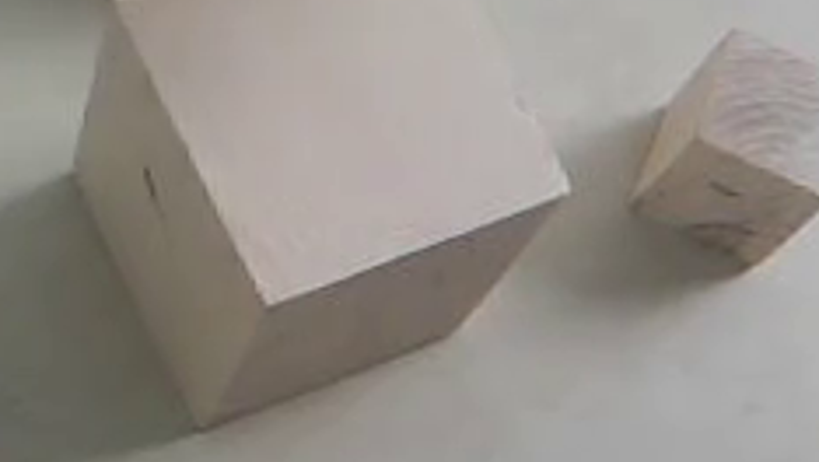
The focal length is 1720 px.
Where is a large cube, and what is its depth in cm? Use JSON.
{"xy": [313, 162], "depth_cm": 37.3}
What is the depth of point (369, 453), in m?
0.438
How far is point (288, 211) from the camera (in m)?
0.368
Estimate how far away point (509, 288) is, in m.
0.462
